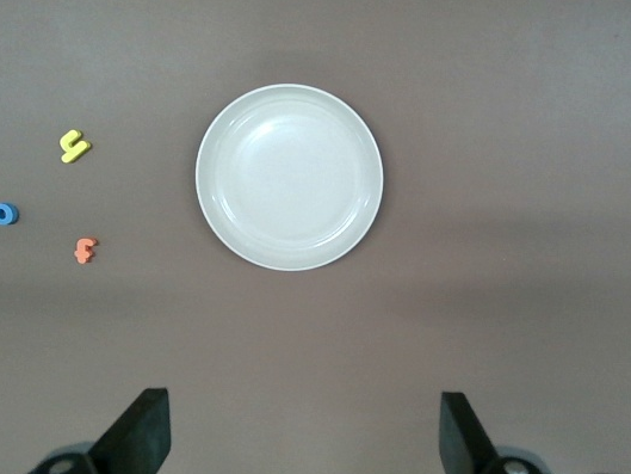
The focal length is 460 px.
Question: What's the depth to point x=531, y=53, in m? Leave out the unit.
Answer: 0.474

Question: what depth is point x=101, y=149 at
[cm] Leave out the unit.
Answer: 51.5

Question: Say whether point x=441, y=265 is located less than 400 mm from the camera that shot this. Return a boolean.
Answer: False

